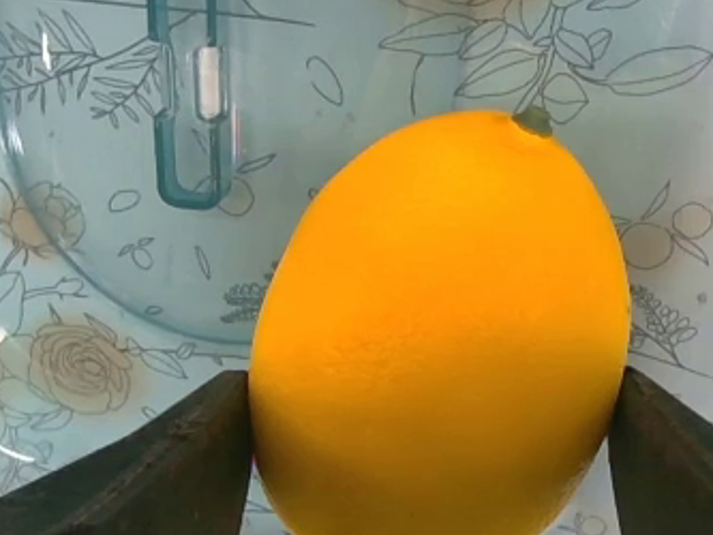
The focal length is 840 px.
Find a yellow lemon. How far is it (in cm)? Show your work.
Pixel: (440, 341)
Opposite edges: (278, 268), (604, 430)
Apparent size = √((604 − 278)² + (430 − 268)²) = 364 px
Real size ≈ 5.8 cm
Depth = focal length × real size ÷ apparent size = 840 × 5.8 ÷ 364 = 13.4 cm
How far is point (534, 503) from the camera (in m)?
0.14
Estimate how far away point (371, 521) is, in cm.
13.2
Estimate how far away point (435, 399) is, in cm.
12.4
